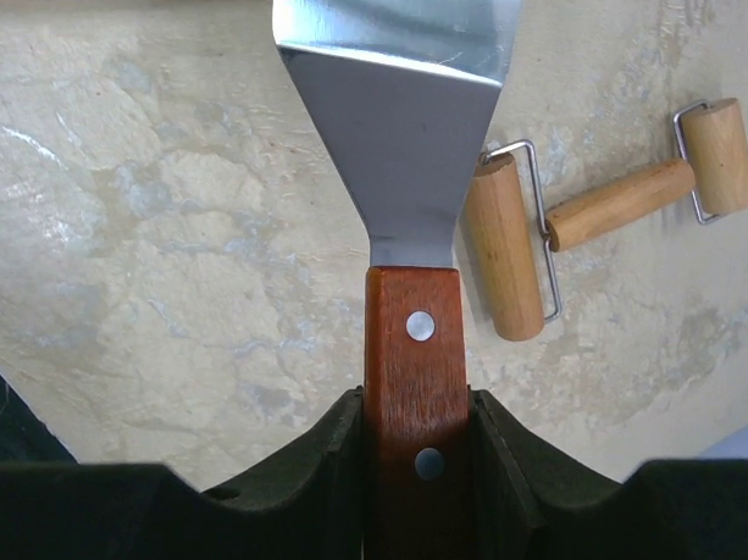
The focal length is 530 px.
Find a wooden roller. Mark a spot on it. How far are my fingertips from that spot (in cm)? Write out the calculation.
Where the fingertips would meet: at (420, 379), depth ≈ 14.8 cm
Wooden roller: at (494, 208), depth ≈ 25.5 cm
Ahead = object depth - fingertip depth = 25.5 - 14.8 = 10.7 cm
Right of the fingertips ≈ 3.4 cm
Down from the fingertips ≈ -6.3 cm
Distance = √(ahead² + right² + down²) = √(10.7² + 3.4² + (-6.3)²) = 12.9 cm
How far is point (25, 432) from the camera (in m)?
0.258
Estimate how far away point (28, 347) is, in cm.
22.6
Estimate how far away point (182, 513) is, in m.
0.035
